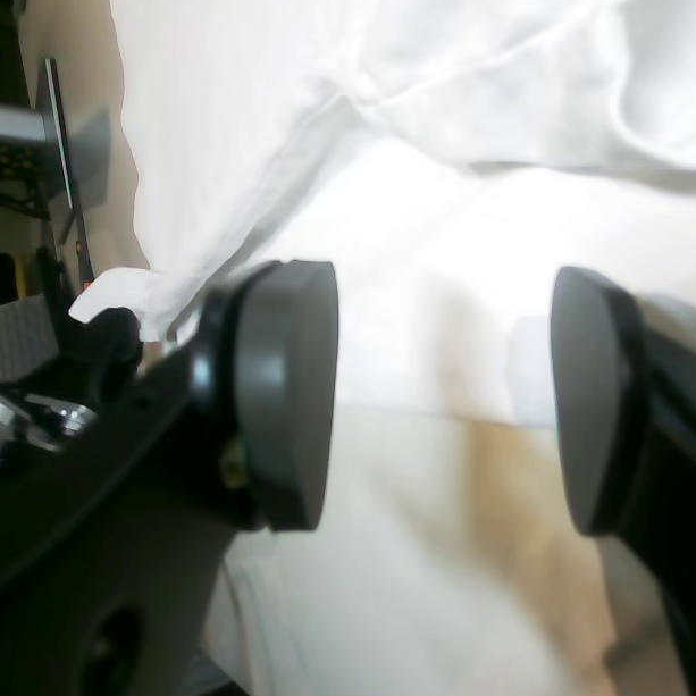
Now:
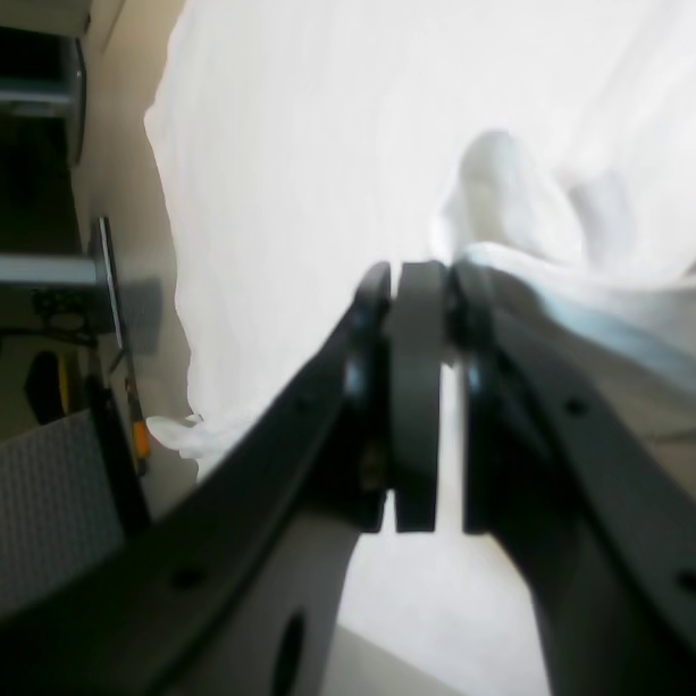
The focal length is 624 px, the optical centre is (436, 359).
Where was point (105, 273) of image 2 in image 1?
[53, 126]
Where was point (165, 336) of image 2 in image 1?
[113, 174]
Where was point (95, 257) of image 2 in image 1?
[43, 109]
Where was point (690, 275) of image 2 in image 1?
out of view
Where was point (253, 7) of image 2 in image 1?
out of view
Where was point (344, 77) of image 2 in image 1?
out of view
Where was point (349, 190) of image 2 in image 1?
out of view
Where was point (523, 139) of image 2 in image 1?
out of view
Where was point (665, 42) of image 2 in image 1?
out of view
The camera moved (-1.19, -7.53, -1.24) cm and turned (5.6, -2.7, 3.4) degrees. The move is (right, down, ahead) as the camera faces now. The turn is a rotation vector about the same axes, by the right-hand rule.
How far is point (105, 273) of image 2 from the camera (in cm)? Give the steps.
In image 1: (53, 126)
Lens distortion: small
With the camera's turn undone = (53, 126) rotated by (-5.6, 2.7, -3.4) degrees = (92, 219)
Disparity in y = 219 - 273 = -54 px
Pixels from centre = 219 - 359 = -140 px
Depth = (focal length * move down - pixels from centre * move ahead) / disparity = (624 * (-7.53) - (-140) * (-1.24)) / (-54) = (-4698.72 - 173.6) / (-54) = -4872.32 / (-54) = 90.2 cm
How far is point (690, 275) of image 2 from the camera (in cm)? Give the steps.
In image 1: out of view, so can't triangulate
Depth ~ 12.3 cm
